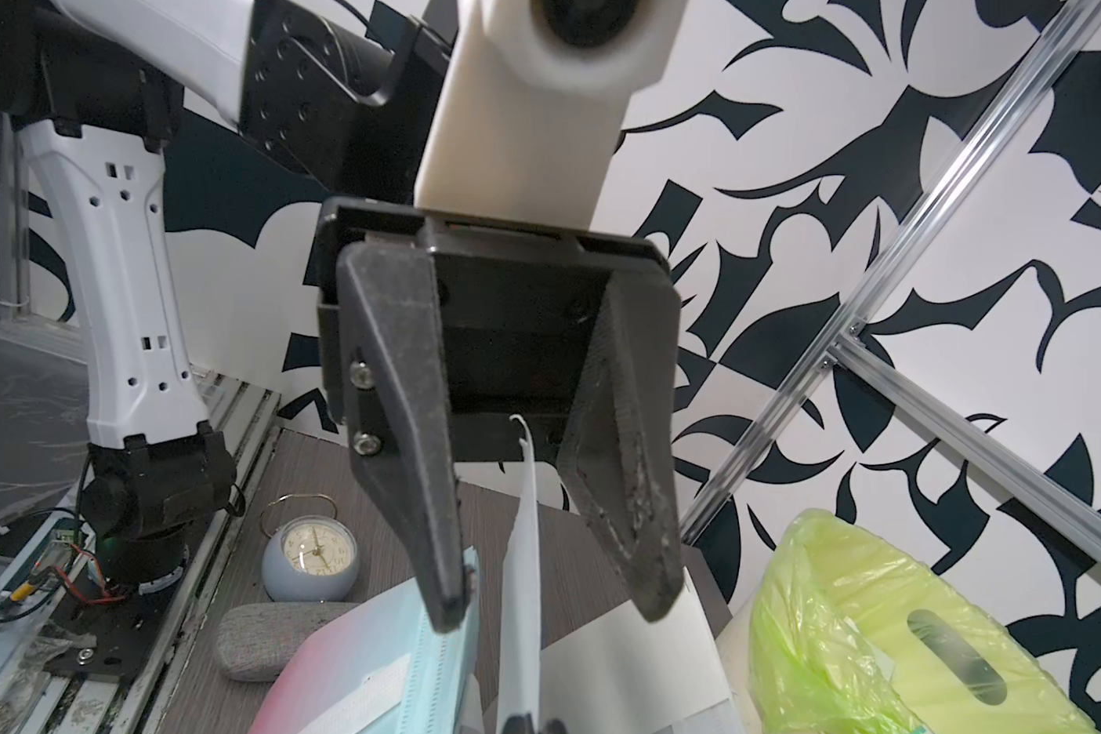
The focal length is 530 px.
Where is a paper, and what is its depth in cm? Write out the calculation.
Pixel: (635, 674)
Edges: (601, 617), (656, 731)
Size in the image = sqrt((656 - 601)**2 + (731 - 617)**2) = 127 px
True size ~ 8.3 cm
Depth = focal length * true size / size in the image = 530 * 8.3 / 127 = 34.6 cm
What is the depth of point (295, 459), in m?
0.656
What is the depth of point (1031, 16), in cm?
61.7
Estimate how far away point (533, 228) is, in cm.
15.5
